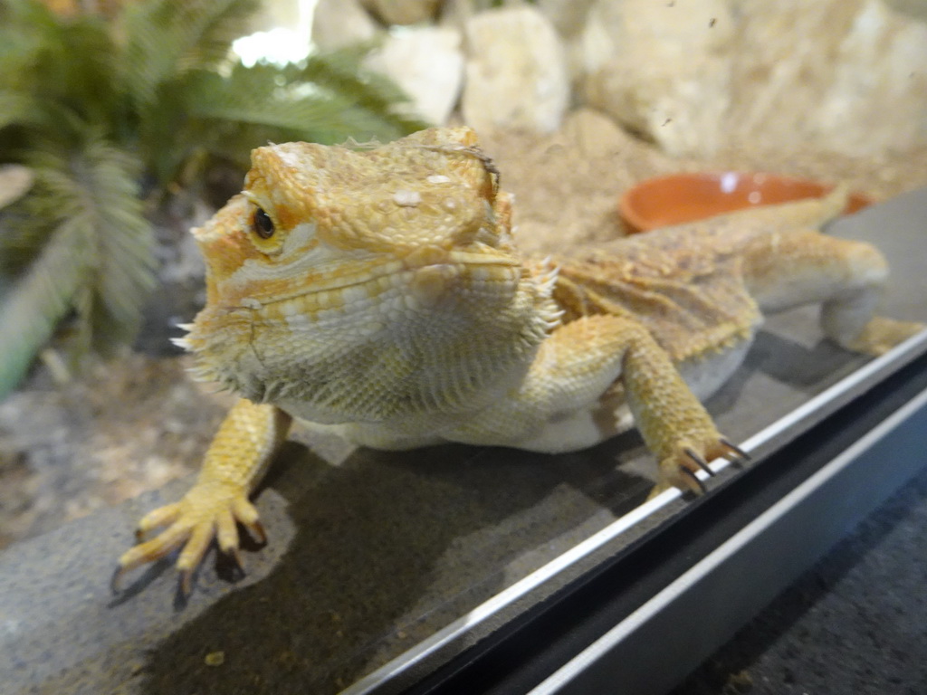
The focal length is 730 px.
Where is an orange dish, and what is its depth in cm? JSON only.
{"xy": [715, 195], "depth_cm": 42.4}
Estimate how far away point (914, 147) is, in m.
0.463
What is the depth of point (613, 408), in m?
0.238
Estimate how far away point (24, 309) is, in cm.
31.1
